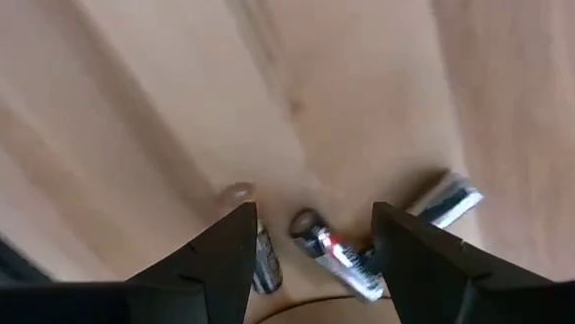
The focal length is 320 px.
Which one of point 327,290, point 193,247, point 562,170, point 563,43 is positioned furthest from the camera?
point 327,290

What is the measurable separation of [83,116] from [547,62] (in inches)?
5.88

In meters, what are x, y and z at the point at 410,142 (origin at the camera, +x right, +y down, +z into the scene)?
(0.042, -0.007, 0.111)

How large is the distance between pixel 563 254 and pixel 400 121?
10.0 centimetres

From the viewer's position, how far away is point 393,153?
11.4 centimetres

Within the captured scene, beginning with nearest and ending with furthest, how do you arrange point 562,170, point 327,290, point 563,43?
point 563,43
point 562,170
point 327,290

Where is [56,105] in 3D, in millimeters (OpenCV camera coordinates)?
(-78, -19, 109)

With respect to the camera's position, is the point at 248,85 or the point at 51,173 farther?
the point at 51,173

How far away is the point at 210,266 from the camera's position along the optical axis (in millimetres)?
63

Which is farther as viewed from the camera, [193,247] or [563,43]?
[563,43]

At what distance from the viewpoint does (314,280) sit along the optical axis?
15.0 centimetres

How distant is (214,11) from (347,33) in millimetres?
39

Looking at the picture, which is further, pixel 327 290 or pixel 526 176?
pixel 327 290

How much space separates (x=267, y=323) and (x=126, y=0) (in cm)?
14.2

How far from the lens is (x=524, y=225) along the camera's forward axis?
129 millimetres

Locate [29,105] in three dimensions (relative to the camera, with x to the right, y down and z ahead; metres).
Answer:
(-0.088, -0.019, 0.109)

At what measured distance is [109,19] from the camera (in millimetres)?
94

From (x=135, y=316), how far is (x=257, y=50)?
0.080m

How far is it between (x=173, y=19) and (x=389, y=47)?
0.063 metres

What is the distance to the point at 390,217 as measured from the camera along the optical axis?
0.298 feet

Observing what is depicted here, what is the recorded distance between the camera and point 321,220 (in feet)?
0.422

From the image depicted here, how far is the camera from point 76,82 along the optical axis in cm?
10.4

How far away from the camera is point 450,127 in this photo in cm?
10.8
